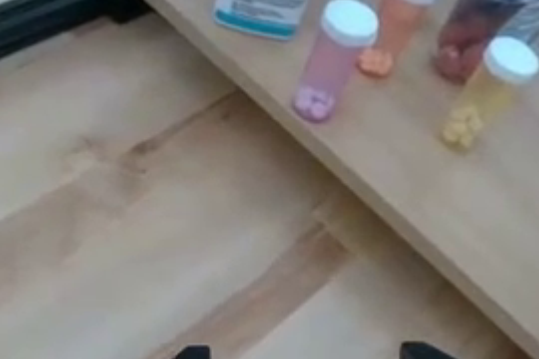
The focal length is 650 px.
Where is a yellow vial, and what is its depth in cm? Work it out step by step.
Pixel: (508, 68)
Endpoints: (444, 141), (524, 44)
Apparent size = √((524 - 444)² + (141 - 44)²) = 126 px
True size ≈ 6.3 cm
Depth = focal length × true size / apparent size = 650 × 6.3 / 126 = 32.5 cm
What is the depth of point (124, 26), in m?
0.414
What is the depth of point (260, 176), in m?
0.378
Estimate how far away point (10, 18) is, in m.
0.375
